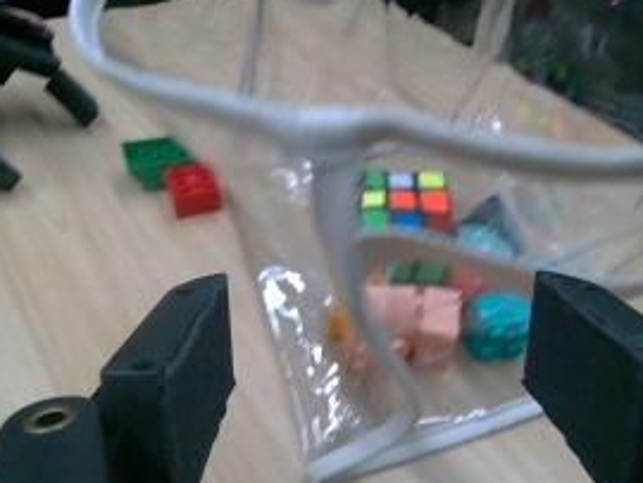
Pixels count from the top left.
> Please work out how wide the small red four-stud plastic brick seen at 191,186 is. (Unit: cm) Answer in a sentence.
My estimate is 2.9 cm.
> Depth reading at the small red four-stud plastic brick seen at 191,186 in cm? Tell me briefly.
34.2 cm from the camera.
